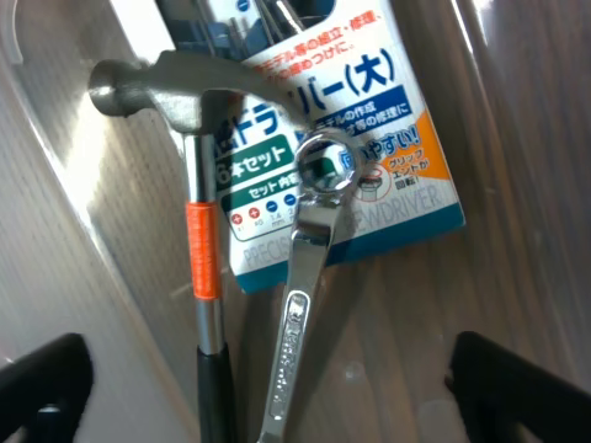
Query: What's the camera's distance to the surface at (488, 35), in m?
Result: 0.135 meters
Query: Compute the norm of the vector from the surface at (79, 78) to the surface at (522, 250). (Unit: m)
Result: 0.180 meters
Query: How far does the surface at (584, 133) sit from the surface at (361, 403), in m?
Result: 0.132 meters
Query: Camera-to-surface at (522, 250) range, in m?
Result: 0.153 meters
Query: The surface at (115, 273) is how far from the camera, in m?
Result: 0.169 meters
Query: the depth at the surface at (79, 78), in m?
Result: 0.148 meters
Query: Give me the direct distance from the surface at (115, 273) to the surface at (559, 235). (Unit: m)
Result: 0.175 meters
